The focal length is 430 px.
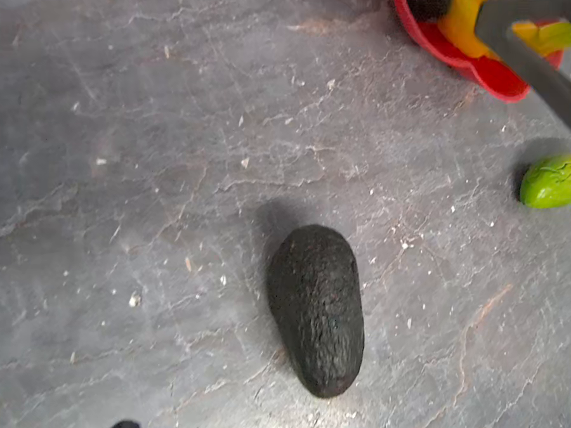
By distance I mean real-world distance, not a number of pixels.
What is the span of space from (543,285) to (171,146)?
36.8 centimetres

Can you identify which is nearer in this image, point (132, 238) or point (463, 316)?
point (132, 238)

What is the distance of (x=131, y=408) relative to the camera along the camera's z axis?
9.02 inches

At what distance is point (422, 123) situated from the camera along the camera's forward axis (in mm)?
344

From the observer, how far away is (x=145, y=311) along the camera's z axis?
0.778 feet

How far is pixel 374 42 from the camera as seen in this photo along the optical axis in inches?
12.99

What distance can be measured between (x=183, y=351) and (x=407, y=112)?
0.768 ft

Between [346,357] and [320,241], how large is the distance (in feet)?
0.207

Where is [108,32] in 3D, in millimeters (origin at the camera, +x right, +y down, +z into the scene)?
(-92, -91, 245)

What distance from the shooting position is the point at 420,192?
335 millimetres

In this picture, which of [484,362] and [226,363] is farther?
[484,362]

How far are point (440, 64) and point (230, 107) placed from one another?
20.5 cm

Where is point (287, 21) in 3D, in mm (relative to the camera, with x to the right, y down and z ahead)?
(3, -124, 296)

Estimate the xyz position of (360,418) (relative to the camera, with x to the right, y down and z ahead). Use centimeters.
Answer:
(5.3, 12.9, 28.5)

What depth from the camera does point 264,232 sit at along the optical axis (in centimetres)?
27.2

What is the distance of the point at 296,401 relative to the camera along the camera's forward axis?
0.267 meters

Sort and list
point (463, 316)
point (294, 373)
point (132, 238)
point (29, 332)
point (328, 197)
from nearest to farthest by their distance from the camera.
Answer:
1. point (29, 332)
2. point (132, 238)
3. point (294, 373)
4. point (328, 197)
5. point (463, 316)

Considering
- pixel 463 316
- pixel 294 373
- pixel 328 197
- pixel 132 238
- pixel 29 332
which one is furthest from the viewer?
pixel 463 316

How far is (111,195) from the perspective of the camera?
9.31 inches

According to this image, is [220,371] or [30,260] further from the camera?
[220,371]

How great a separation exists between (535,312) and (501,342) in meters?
0.061

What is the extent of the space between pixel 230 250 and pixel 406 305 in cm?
14.2

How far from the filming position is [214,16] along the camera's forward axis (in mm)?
273
